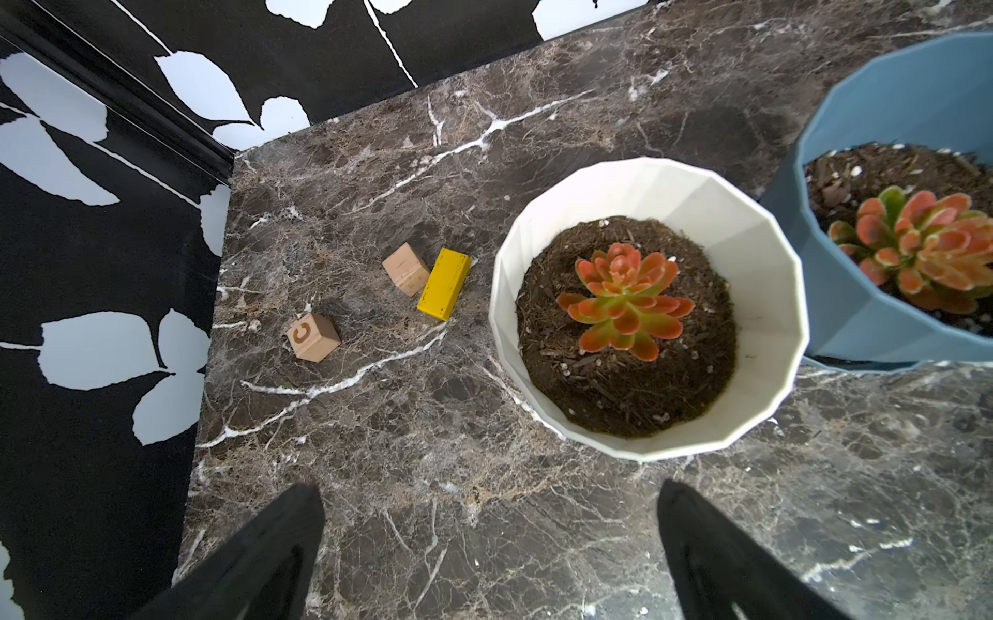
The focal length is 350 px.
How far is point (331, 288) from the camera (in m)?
0.363
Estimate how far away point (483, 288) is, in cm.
32.0
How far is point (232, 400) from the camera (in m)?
0.355
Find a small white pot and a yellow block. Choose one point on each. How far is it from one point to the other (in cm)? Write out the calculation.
Small white pot: pixel (663, 190), depth: about 19.0 cm
Yellow block: pixel (446, 280), depth: about 31.5 cm
Difference across the image: about 14.0 cm
Depth difference = 31.5 - 19.0 = 12.5 cm
Total distance = sqrt(difference across the image^2 + depth difference^2) = sqrt(14.0^2 + 12.5^2) = 18.8 cm
